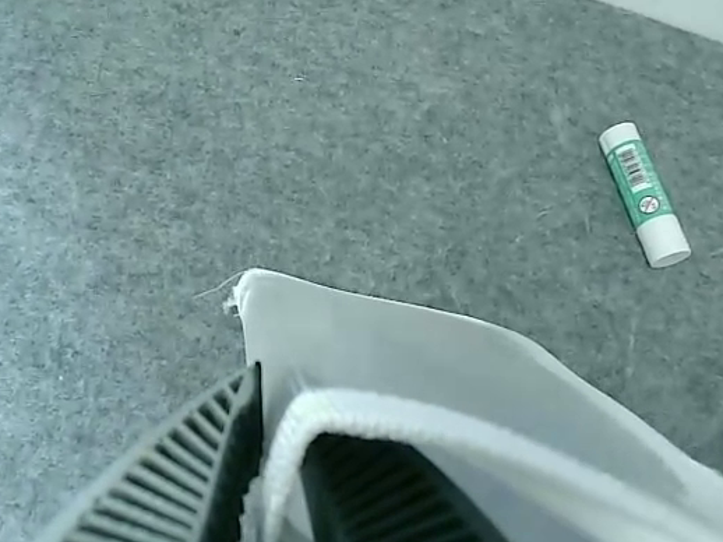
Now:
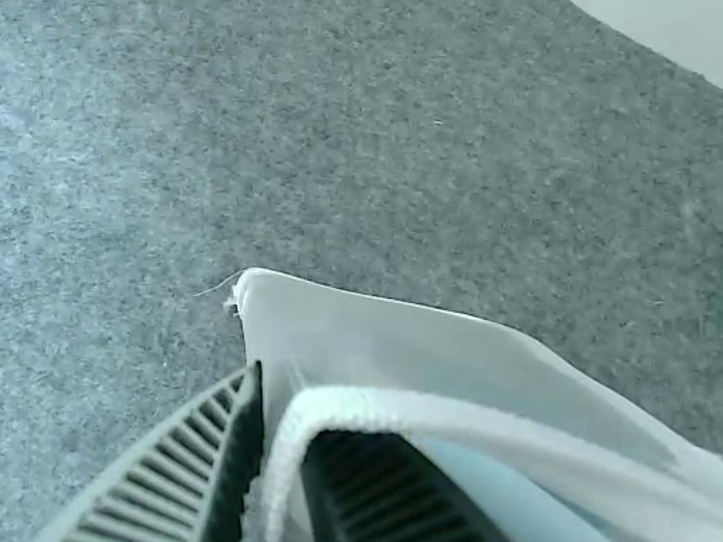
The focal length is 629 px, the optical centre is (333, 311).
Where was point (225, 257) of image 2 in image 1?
[104, 258]
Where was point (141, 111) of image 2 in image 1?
out of view
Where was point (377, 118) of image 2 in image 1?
[236, 86]
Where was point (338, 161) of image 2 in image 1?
[204, 137]
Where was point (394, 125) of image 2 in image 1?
[254, 89]
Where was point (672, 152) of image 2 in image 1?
[534, 63]
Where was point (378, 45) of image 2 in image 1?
[225, 12]
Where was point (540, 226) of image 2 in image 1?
[418, 162]
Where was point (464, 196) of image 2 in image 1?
[336, 147]
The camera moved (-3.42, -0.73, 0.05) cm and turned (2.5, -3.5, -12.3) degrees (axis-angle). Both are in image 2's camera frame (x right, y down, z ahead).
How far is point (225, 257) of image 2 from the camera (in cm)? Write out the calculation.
Match in image 1: (104, 258)
Lens distortion: small
With the camera's turn undone = (104, 258) rotated by (-2.5, 3.5, 12.3) degrees = (160, 244)
Shift in x = 160 - 225 = -65 px
Pixels from centre = 160 - 333 = -173 px
Depth = (focal length * move right - pixels from centre * move ahead) / shift = (629 * (-3.42) - (-173) * 0.05) / (-65) = (-2151.18 - (-8.65)) / (-65) = -2142.53 / (-65) = 33.0 cm
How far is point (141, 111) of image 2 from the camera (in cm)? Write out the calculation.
Match in image 1: out of view, so can't triangulate
Depth ~ 36.5 cm
